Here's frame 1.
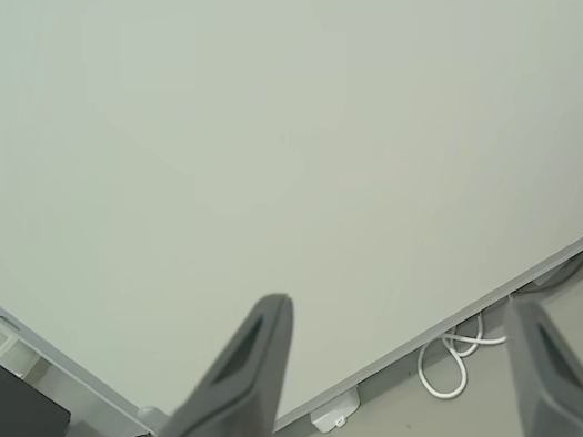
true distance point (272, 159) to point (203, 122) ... 9.4 centimeters.
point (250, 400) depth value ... 8.3 centimeters.
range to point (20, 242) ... 85.5 centimeters.
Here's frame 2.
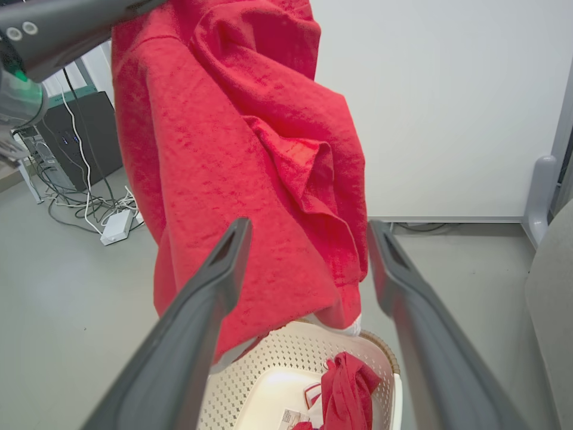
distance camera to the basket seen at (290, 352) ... 54.5 centimeters.
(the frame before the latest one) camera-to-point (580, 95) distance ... 64.8 centimeters.
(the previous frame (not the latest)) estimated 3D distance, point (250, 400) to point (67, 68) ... 72.4 centimeters.
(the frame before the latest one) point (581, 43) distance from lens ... 62.3 centimeters.
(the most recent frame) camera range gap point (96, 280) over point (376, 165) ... 28.7 centimeters.
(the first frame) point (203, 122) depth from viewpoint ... 73.6 centimeters.
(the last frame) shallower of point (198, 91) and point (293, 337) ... Point (198, 91).
